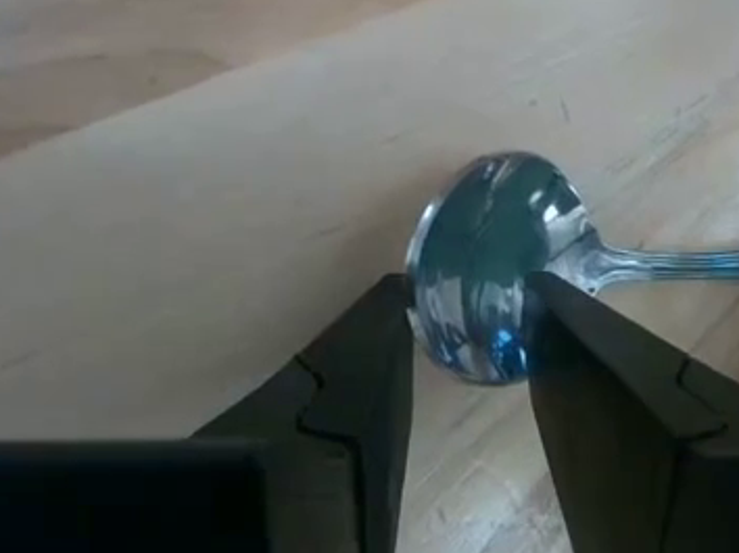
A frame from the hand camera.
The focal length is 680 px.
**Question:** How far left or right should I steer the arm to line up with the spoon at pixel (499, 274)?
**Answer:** Right: 0.4cm

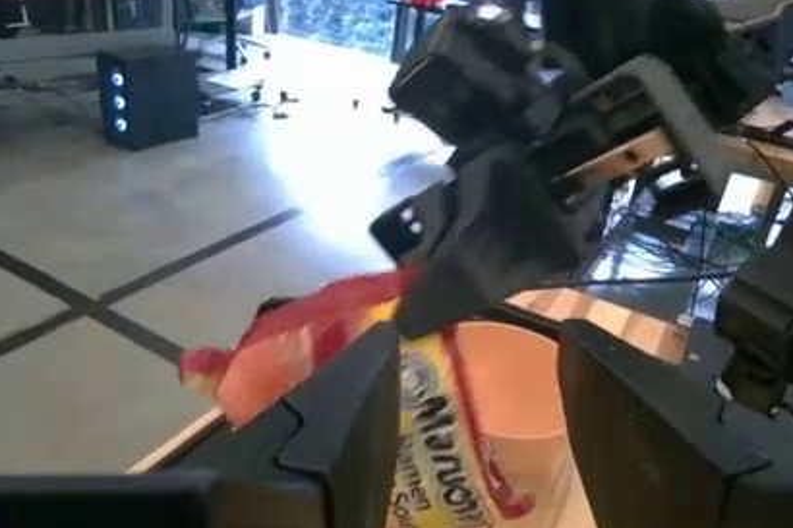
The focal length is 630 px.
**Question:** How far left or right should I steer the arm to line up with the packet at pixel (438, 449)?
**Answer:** Left: 0.8cm

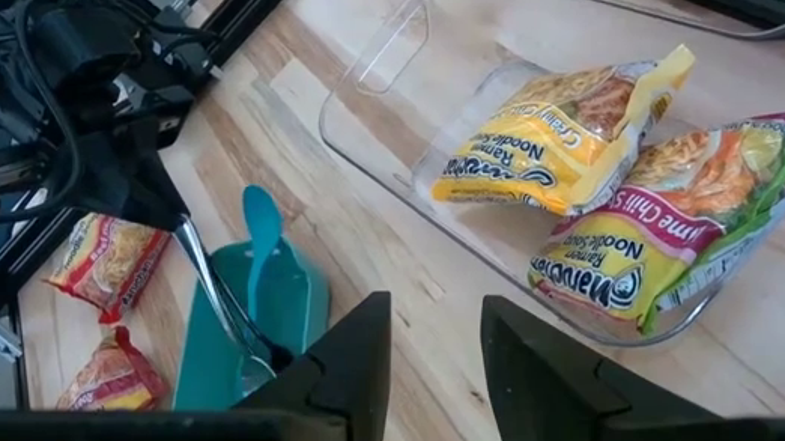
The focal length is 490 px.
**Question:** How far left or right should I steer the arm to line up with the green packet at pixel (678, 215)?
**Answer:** Right: 11.6cm

